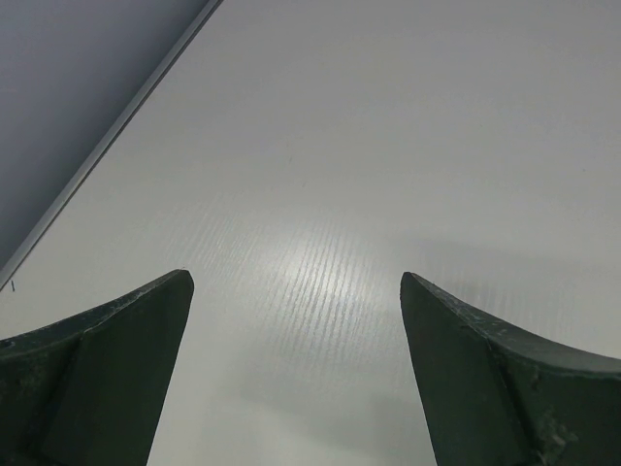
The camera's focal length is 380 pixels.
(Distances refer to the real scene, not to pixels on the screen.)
Going straight from the point at 17,144 to the point at 215,99 covers 165 millimetres.
The range from the camera to the point at 193,185 is 290 millimetres.
The camera sees the point at 485,150 at a depth of 278 millimetres.
The vector from the point at 485,150 to the point at 193,185 has a length of 220 millimetres.
Looking through the camera, the point at 206,116 is about 325 millimetres away.
